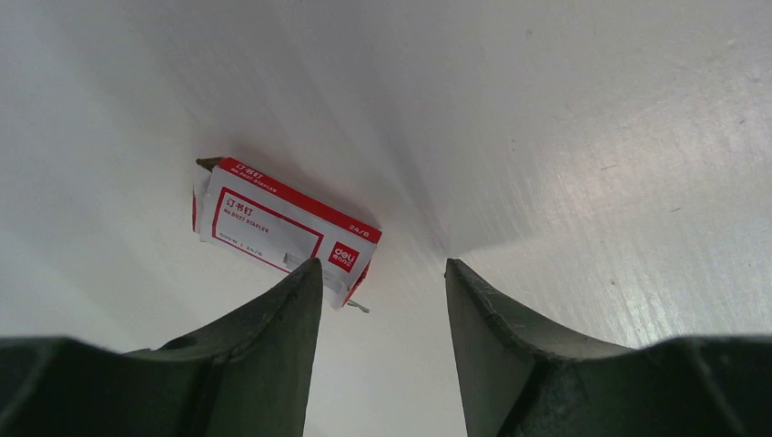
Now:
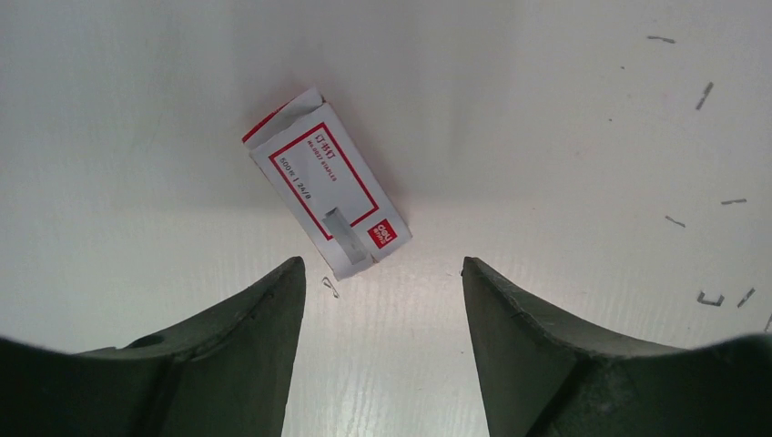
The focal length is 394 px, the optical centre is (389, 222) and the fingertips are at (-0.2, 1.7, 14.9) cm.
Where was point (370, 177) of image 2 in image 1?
[299, 213]
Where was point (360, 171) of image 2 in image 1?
[286, 212]
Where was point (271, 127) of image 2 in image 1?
[200, 208]
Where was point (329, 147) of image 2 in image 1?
[243, 206]
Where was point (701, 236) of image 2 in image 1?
out of view
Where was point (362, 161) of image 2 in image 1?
[284, 201]
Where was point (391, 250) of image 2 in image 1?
[362, 268]
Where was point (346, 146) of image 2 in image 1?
[258, 196]
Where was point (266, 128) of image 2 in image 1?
[199, 211]
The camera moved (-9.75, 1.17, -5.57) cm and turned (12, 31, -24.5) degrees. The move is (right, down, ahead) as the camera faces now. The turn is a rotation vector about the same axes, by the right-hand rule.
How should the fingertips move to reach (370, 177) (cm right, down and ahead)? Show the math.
Match in image 1: (299, 213)
Lens distortion: small
Corrected for the turn = (299, 213) rotated by (-12, -31, 24.5) degrees = (14, 200)
Disparity in x = 14 - 370 = -356 px
Pixels from centre = 14 - 389 = -375 px
Depth = (focal length * move right - pixels from centre * move ahead) / disparity = (394 * (-9.75) - (-375) * (-5.57)) / (-356) = (-3841.5 - 2088.75) / (-356) = -5930.25 / (-356) = 16.7 cm
Right of the camera = (x - centre x) * depth / focal length = (370 - 389) * 16.7 / 394 = -0.8 cm
Down from the camera = (y - centre y) * depth / focal length = (177 - 222) * 16.7 / 394 = -1.9 cm
Offset = (right, down, depth) - fingertips = (-0.8, -1.9, 16.7) - (-0.2, 1.7, 14.9) = (-0.6, -3.6, 1.8) cm
Would closing now pinch that exact spot? no
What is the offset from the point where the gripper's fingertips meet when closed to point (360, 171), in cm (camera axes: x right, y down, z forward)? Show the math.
Match in image 1: (286, 212)
Lens distortion: small
Corrected for the turn = (286, 212) rotated by (-12, -31, 24.5) degrees = (-7, 191)
Disparity in x = -7 - 360 = -367 px
Pixels from centre = -7 - 389 = -396 px
Depth = (focal length * move right - pixels from centre * move ahead) / disparity = (394 * (-9.75) - (-396) * (-5.57)) / (-367) = (-3841.5 - 2205.72) / (-367) = -6047.22 / (-367) = 16.5 cm
Right of the camera = (x - centre x) * depth / focal length = (360 - 389) * 16.5 / 394 = -1.2 cm
Down from the camera = (y - centre y) * depth / focal length = (171 - 222) * 16.5 / 394 = -2.1 cm
Offset = (right, down, depth) - fingertips = (-1.2, -2.1, 16.5) - (-0.2, 1.7, 14.9) = (-1.0, -3.8, 1.6) cm
Would closing now pinch that exact spot? no
